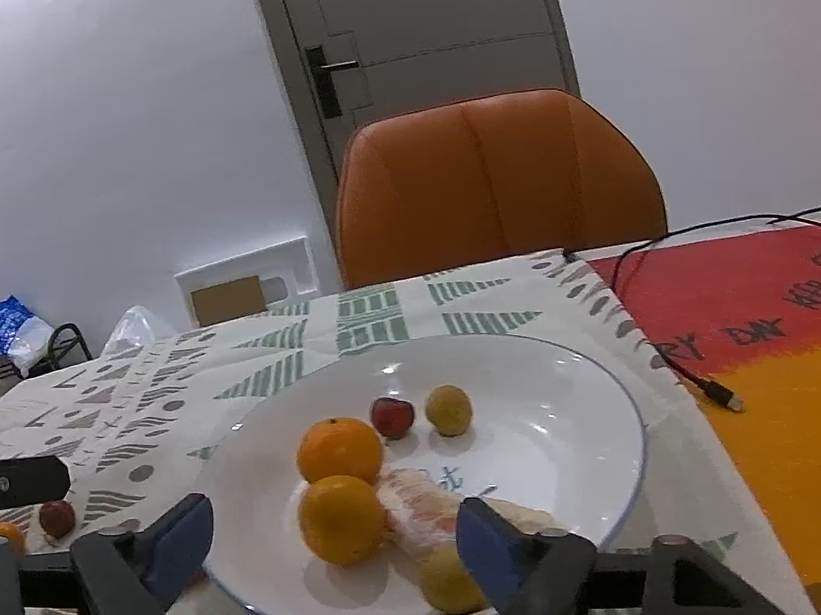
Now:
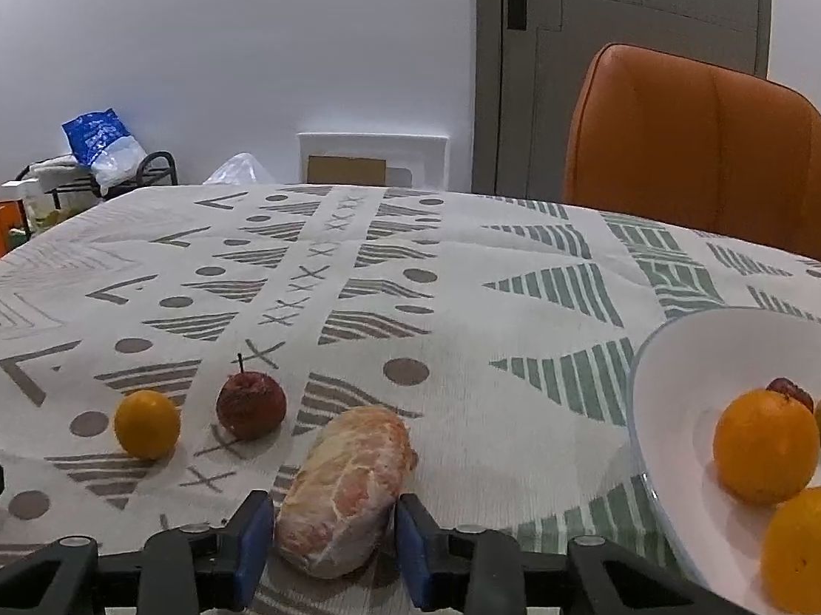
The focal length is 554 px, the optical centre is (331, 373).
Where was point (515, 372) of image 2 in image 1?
[202, 456]
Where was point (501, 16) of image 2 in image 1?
[316, 110]
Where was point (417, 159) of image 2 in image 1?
[285, 265]
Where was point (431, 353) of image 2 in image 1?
[157, 459]
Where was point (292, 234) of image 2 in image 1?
[107, 397]
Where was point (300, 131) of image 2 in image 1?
[177, 273]
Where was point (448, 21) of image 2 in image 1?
[272, 132]
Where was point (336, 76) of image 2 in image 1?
[193, 213]
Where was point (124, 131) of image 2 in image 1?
[28, 313]
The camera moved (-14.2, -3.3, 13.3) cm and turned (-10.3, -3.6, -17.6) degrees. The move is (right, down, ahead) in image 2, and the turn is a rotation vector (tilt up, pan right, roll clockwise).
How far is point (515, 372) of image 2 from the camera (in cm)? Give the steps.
Match in image 1: (202, 456)
Lens distortion: small
Corrected for the turn = (202, 456) rotated by (10.3, 3.6, 17.6) degrees = (235, 320)
Shift in x = 235 - 515 = -280 px
Pixels from centre = 235 - 331 = -96 px
Depth = (focal length * move right - pixels from centre * move ahead) / shift = (554 * (-14.2) - (-96) * 13.3) / (-280) = (-7866.8 - (-1276.8)) / (-280) = -6590 / (-280) = 23.5 cm
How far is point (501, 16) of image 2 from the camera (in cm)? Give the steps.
Match in image 1: (316, 110)
Lens distortion: too large to triangulate
Estimated depth ≈ 126.9 cm
